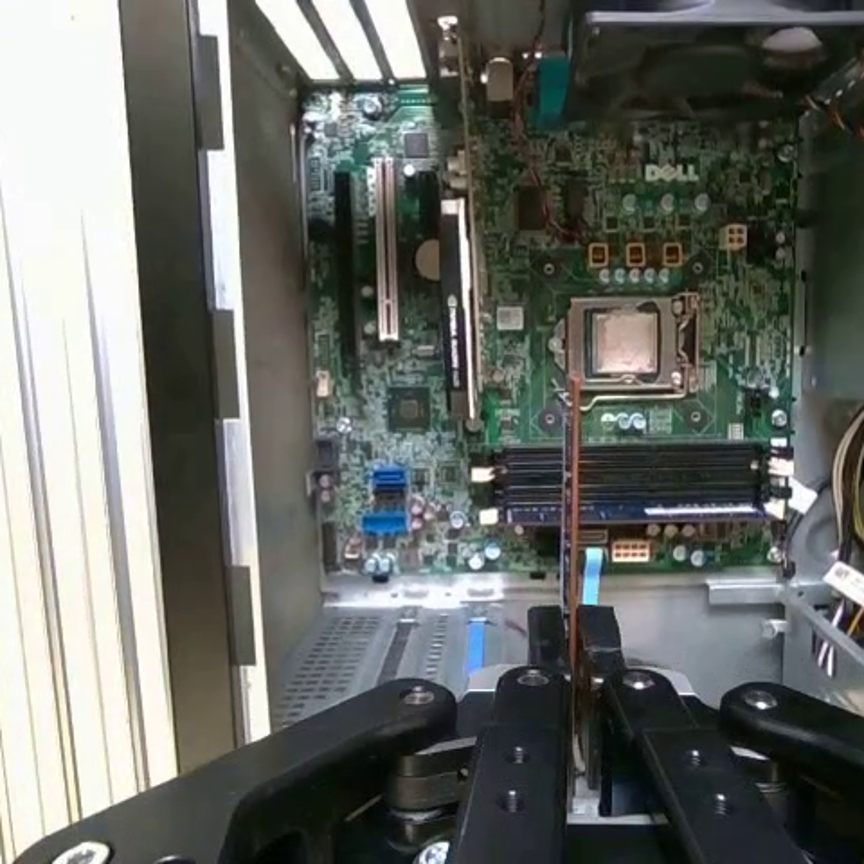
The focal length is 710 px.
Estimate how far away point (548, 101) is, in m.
0.323
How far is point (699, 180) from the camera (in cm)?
35.4
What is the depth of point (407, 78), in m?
0.343
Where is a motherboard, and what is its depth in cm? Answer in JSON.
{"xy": [459, 193], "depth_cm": 30.5}
